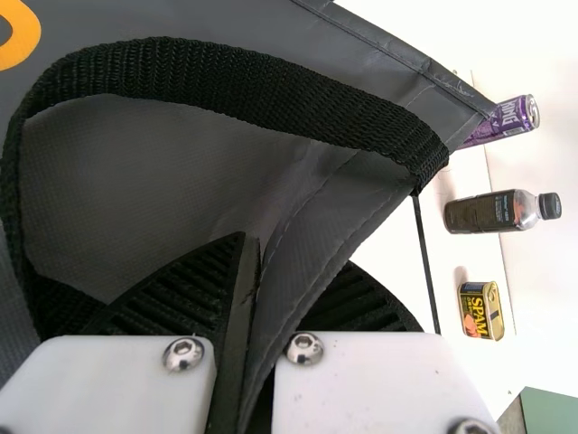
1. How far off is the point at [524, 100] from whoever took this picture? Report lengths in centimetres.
52.2 cm
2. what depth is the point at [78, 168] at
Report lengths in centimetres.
16.0 cm
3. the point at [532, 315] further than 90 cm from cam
no
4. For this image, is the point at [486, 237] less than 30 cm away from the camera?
no
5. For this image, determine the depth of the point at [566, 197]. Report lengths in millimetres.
646 mm
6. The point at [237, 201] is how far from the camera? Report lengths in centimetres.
21.2 cm
